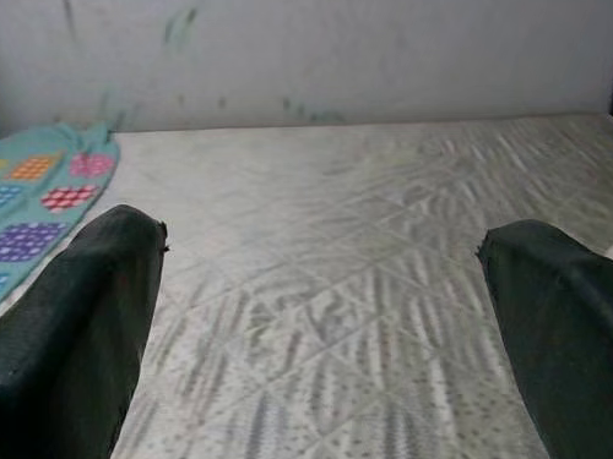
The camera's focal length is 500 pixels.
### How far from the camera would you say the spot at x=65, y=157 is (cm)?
123.7 centimeters

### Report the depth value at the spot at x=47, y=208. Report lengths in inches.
40.1 inches

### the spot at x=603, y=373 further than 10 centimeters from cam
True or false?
False

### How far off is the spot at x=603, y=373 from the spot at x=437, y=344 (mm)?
600 millimeters

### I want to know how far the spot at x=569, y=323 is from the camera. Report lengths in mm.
76 millimeters

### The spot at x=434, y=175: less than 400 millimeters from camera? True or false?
False

